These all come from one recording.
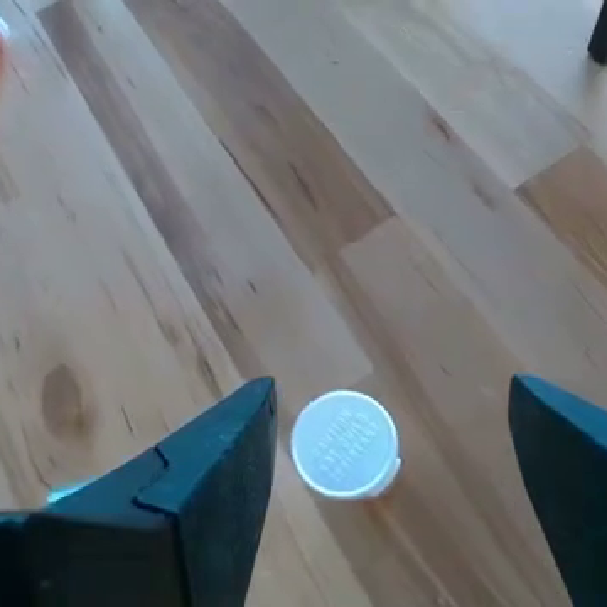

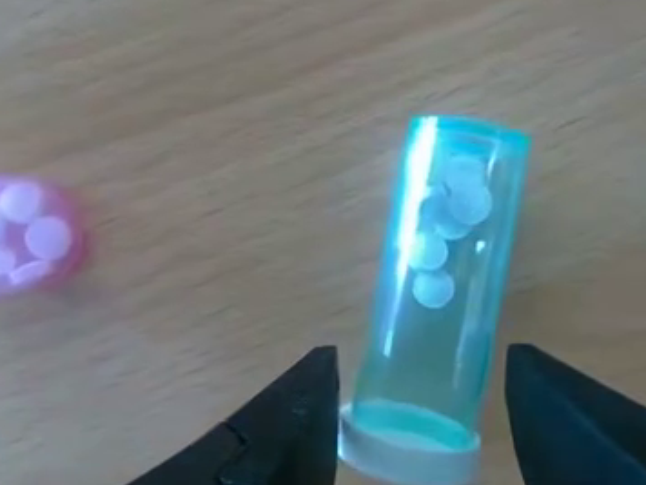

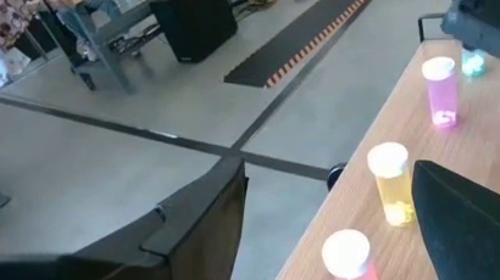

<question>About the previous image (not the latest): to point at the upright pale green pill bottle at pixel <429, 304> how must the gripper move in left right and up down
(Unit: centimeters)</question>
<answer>Left 0.1 centimetres, then up 1.2 centimetres.</answer>
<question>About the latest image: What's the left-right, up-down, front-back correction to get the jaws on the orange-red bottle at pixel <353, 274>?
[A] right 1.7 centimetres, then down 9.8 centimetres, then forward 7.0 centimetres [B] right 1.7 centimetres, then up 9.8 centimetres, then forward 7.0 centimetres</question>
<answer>A</answer>
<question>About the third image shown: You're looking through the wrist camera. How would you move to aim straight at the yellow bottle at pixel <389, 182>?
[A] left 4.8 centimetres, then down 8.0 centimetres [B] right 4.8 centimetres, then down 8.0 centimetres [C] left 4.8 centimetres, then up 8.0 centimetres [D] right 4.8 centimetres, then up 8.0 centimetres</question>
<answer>B</answer>
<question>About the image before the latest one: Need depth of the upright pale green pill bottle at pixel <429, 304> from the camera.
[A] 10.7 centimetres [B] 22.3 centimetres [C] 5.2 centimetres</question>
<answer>A</answer>
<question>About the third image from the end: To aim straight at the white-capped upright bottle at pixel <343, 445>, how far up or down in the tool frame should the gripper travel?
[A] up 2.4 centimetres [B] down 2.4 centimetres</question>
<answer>B</answer>
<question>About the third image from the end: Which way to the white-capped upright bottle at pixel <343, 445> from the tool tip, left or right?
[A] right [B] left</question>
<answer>B</answer>
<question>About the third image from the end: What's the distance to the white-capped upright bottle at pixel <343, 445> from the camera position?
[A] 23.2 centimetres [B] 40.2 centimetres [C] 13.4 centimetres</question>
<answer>C</answer>
